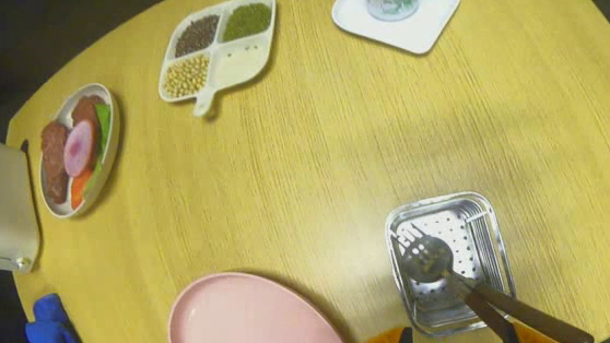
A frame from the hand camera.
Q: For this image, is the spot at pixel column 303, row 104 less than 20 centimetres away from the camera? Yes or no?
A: no
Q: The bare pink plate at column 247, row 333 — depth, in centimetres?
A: 32.2
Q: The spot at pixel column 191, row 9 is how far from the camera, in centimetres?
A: 50.8
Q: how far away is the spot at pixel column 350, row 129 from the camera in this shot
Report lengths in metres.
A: 0.364
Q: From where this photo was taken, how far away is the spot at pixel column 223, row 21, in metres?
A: 0.451
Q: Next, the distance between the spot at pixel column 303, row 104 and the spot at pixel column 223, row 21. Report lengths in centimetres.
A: 20.3
